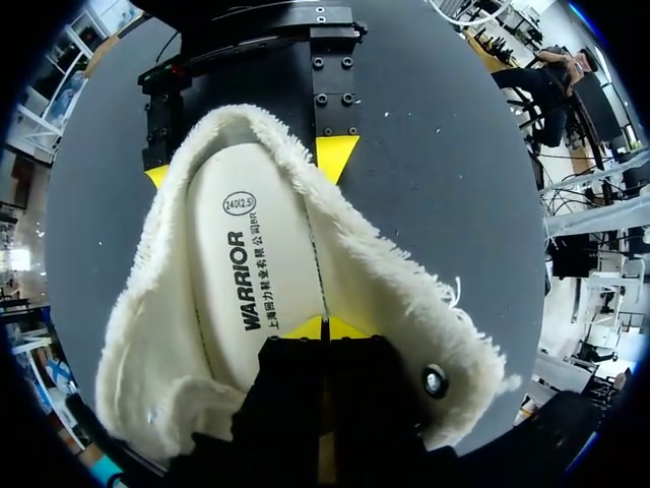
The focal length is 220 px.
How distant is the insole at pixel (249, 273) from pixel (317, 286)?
3.5 cm

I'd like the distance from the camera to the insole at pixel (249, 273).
10.0 cm

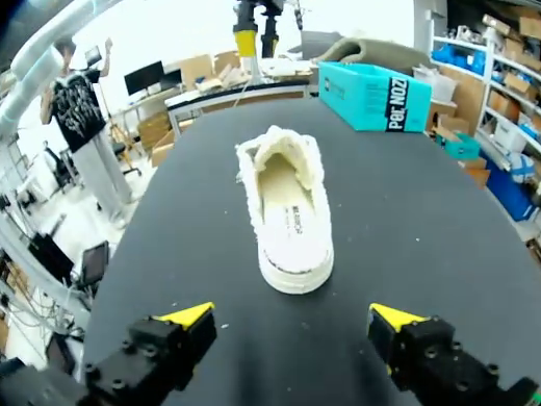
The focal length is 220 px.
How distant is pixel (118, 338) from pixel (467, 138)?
210.8 cm

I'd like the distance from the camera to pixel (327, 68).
57.4 cm

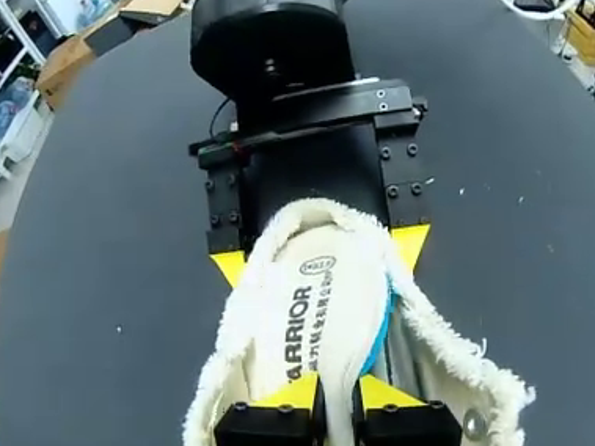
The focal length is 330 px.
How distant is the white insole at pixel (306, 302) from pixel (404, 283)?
4.0 cm

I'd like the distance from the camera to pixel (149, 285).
22.1 cm

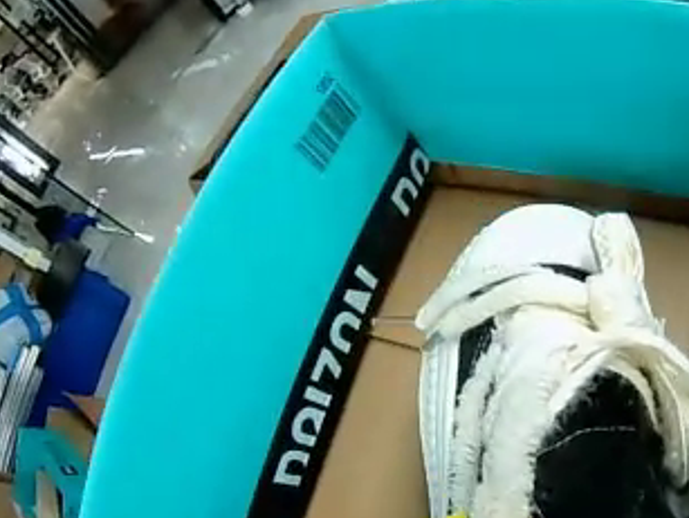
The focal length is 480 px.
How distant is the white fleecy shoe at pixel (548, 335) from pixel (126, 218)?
241.9 cm

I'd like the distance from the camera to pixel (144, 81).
312.5 cm

